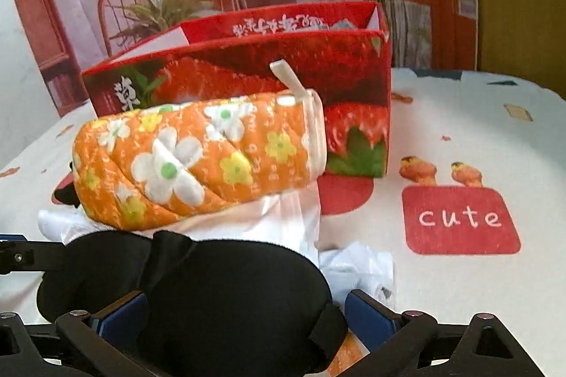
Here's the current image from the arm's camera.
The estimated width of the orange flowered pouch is 78 millimetres.
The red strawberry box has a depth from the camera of 204 millimetres.
